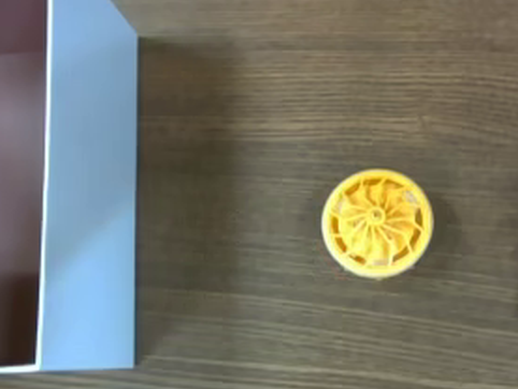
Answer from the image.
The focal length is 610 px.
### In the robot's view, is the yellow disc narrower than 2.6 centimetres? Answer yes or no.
no

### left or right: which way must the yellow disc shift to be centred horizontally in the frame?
left

